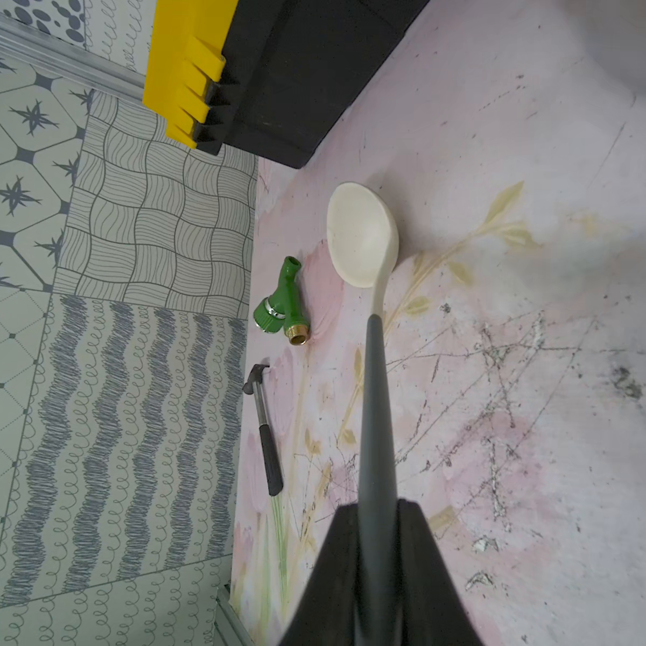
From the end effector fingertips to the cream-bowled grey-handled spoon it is 0.22 meters.
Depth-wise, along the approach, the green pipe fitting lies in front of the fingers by 0.32 meters.
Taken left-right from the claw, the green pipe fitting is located 0.12 meters to the left.
